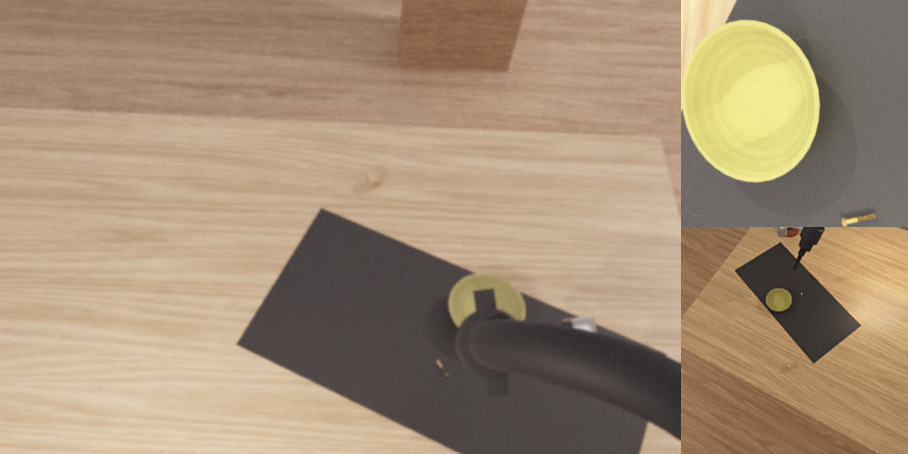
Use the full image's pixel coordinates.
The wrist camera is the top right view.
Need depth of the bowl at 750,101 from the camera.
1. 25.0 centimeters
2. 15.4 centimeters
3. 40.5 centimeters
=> 1
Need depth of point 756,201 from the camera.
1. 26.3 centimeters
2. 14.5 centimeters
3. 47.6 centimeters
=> 1
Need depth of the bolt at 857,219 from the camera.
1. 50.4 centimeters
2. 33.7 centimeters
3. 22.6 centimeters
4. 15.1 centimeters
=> 3
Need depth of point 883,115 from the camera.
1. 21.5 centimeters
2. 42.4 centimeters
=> 1
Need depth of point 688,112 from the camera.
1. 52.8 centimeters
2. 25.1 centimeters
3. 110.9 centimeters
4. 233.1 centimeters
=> 2
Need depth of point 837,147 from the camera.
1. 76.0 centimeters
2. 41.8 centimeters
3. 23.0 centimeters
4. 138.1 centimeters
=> 3
